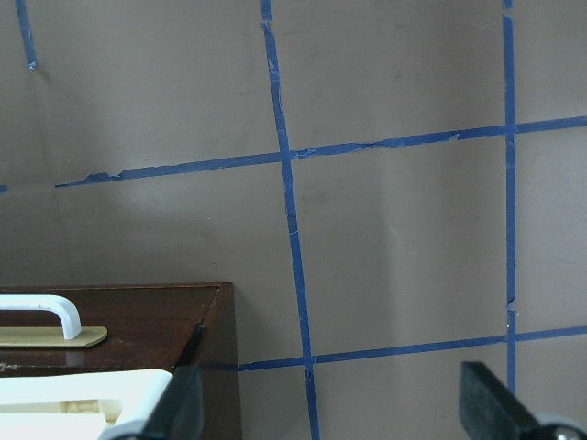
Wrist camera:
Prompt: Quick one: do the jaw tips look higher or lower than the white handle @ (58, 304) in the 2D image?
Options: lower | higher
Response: lower

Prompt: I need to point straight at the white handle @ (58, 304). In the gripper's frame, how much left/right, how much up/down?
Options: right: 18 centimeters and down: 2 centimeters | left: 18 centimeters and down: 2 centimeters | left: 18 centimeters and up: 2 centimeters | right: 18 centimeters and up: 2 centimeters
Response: left: 18 centimeters and down: 2 centimeters

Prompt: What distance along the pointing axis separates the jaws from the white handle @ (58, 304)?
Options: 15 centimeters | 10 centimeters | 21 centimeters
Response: 15 centimeters

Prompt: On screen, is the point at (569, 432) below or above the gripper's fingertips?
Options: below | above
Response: below

